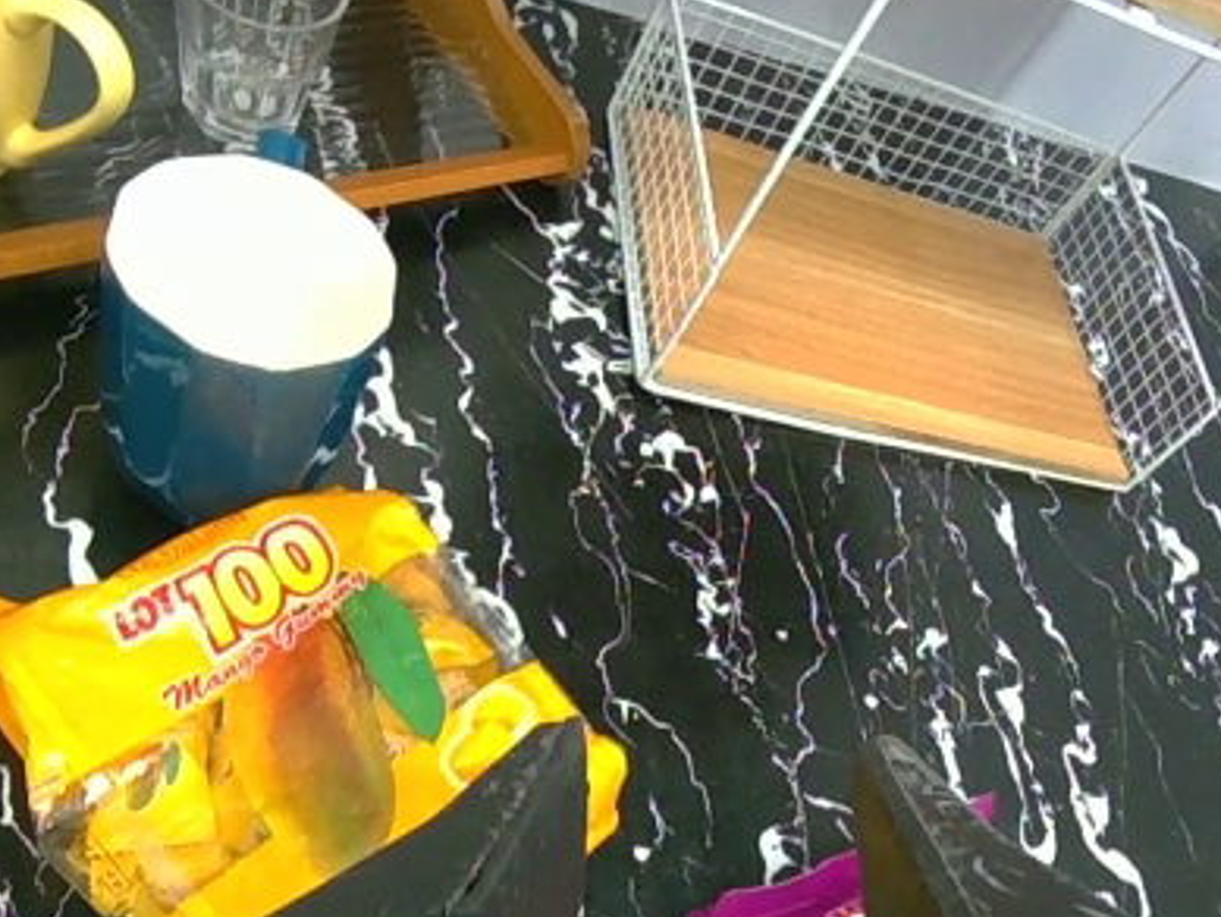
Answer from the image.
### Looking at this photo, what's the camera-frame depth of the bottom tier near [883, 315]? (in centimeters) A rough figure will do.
66 cm

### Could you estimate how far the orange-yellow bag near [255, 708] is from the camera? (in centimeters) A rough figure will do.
36 cm

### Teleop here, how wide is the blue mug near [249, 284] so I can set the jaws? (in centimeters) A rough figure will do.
8 cm

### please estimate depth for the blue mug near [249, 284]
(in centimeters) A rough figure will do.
36 cm

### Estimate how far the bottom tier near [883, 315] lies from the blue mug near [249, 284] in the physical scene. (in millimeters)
379 mm

